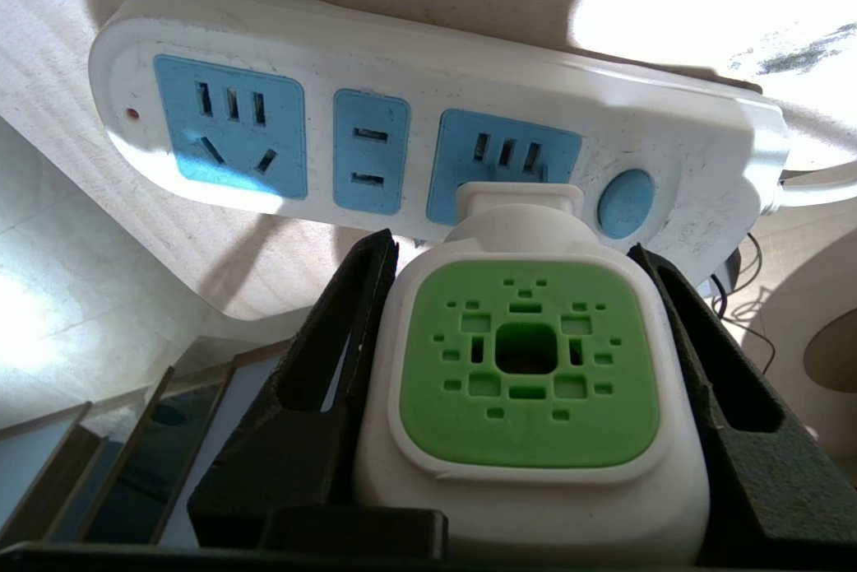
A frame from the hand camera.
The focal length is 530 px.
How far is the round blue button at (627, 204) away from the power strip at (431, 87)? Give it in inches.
2.5 inches.
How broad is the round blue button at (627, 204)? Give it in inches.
0.6 inches.
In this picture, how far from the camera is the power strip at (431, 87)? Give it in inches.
5.2 inches.
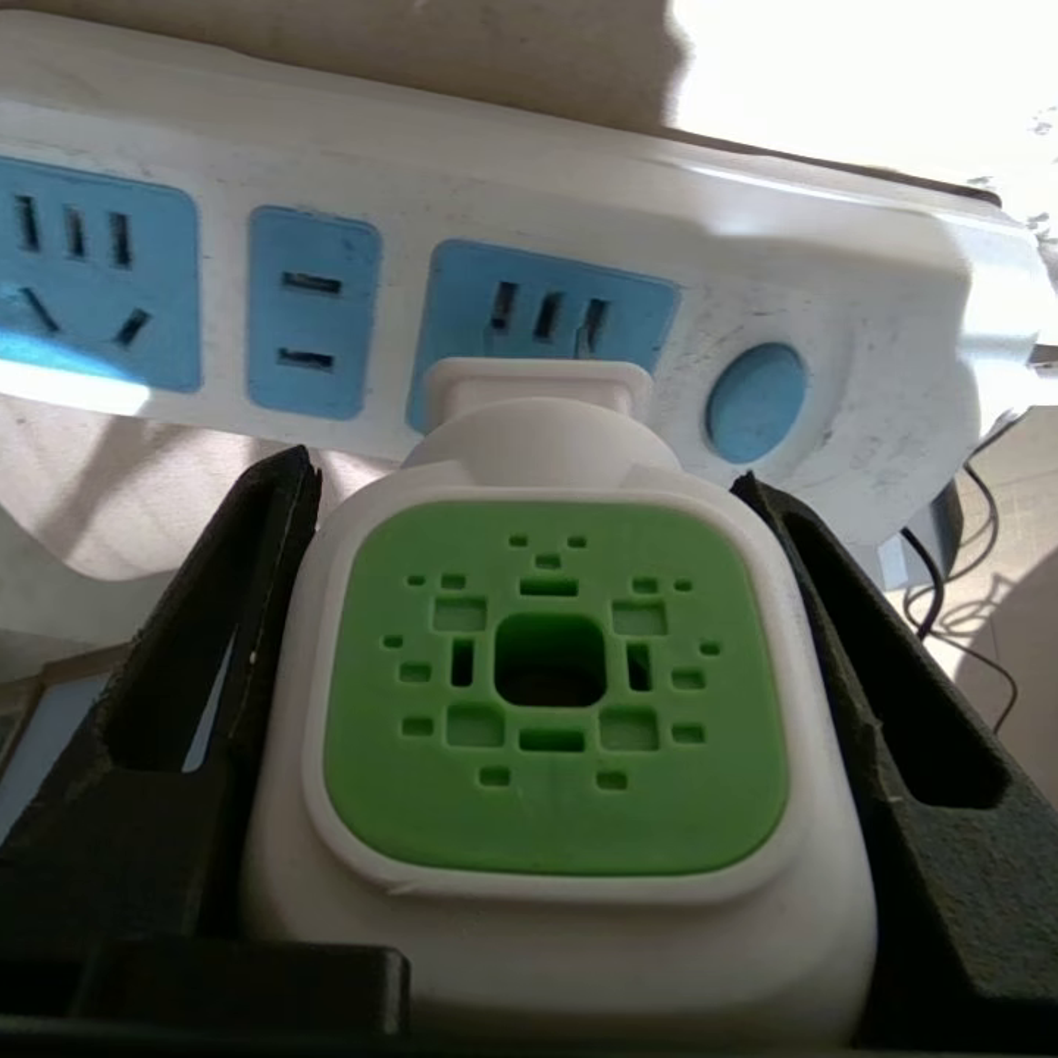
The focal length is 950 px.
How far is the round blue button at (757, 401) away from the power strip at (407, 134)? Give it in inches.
2.7 inches.
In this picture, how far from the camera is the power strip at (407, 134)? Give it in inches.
5.4 inches.
